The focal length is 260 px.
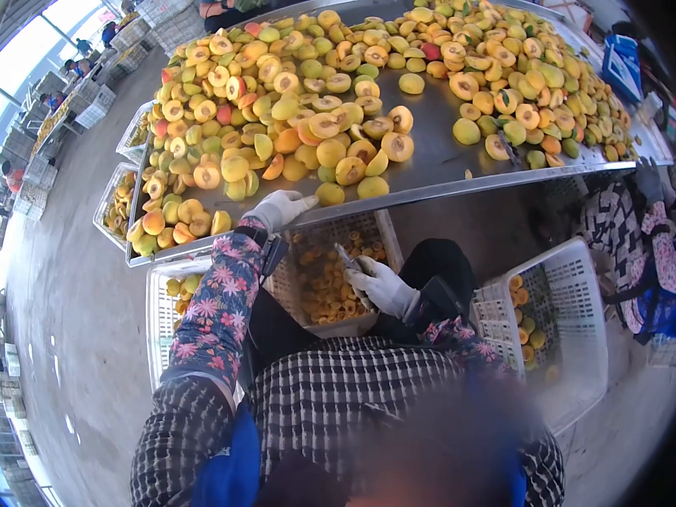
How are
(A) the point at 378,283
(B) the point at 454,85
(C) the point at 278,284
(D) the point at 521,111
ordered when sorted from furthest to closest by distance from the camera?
(C) the point at 278,284 → (B) the point at 454,85 → (D) the point at 521,111 → (A) the point at 378,283

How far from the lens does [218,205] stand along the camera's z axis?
0.589 meters

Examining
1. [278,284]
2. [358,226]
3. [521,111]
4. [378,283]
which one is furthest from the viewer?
[358,226]

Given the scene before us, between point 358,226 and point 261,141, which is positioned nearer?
point 261,141

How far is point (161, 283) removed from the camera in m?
0.774

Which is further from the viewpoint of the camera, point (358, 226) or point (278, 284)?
point (358, 226)

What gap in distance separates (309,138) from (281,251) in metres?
0.238

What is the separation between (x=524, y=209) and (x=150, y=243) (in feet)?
4.214

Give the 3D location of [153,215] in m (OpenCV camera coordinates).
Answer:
(-0.437, -0.091, 0.505)

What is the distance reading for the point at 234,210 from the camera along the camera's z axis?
0.589 metres

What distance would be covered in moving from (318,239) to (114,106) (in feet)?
9.433

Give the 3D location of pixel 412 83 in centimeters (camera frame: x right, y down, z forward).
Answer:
(20.0, -42.3, 53.5)

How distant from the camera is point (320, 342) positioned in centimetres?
49.1

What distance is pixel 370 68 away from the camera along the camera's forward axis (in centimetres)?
58.5

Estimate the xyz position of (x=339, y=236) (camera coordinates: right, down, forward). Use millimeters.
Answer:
(4, -59, 920)

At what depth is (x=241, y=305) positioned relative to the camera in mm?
349

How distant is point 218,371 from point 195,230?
1.280ft

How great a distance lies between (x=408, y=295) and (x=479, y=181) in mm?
257

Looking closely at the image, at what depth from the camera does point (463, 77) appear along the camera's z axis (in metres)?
0.497

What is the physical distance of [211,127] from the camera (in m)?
0.613

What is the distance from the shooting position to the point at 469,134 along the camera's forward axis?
1.600 feet

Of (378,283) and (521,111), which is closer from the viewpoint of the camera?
(378,283)

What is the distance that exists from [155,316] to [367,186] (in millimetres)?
786
